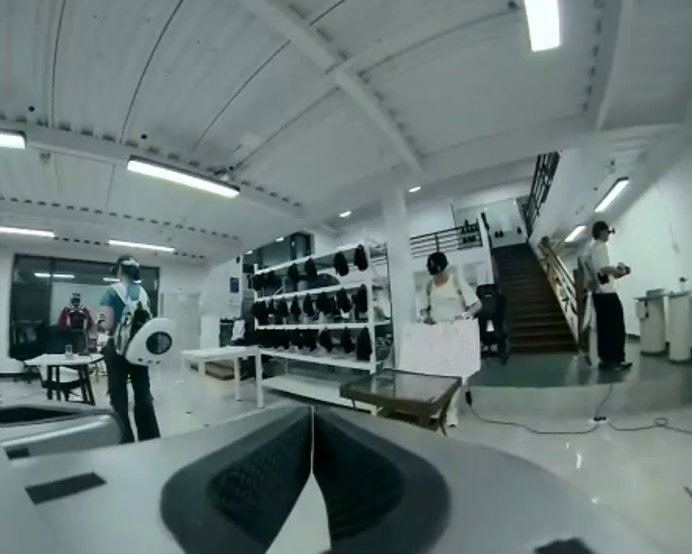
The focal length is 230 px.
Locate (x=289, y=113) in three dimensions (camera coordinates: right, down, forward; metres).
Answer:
(-0.451, -1.434, 1.788)

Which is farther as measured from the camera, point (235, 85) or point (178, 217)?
point (178, 217)

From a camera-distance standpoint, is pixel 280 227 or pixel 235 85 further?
pixel 280 227

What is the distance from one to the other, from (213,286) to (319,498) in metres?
5.01

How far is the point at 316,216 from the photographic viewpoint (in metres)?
3.46

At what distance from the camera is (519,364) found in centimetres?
272.1

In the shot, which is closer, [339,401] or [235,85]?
[235,85]

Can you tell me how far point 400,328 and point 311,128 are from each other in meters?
2.21

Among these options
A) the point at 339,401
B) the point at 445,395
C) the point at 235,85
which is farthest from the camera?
the point at 339,401

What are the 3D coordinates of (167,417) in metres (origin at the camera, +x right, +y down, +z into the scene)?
(-1.931, 1.547, 1.883)

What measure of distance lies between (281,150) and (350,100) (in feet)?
2.91

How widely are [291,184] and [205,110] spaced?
1471 millimetres

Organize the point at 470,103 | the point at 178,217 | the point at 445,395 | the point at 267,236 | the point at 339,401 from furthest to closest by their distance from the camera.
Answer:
the point at 267,236
the point at 178,217
the point at 339,401
the point at 470,103
the point at 445,395

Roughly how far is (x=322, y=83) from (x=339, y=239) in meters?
5.33

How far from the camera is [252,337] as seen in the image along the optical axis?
323.7 cm

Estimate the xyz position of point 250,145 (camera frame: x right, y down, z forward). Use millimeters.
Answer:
(-782, -1135, 1770)

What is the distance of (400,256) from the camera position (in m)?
2.66

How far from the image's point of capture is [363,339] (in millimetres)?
2305

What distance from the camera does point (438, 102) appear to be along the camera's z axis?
177.1 cm

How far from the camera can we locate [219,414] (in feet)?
7.07

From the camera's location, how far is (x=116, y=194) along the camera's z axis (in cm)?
217.9

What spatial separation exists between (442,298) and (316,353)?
5.071 feet

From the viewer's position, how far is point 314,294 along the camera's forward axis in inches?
105.00
